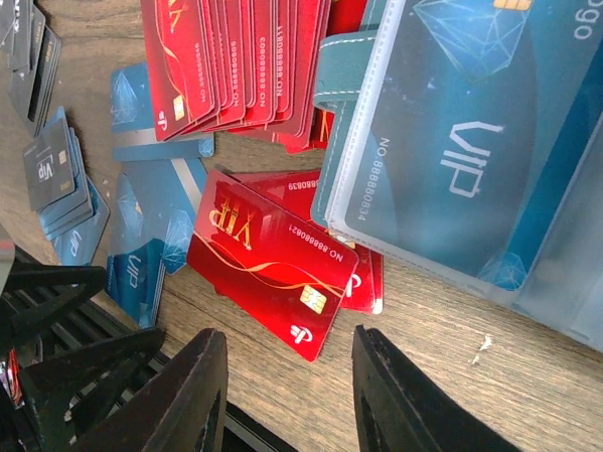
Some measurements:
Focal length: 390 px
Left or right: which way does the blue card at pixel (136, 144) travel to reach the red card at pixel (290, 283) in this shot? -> Right
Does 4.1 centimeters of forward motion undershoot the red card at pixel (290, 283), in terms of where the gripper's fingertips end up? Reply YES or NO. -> YES
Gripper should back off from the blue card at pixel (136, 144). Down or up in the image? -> Down
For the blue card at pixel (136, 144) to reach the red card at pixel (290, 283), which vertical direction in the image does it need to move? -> Down
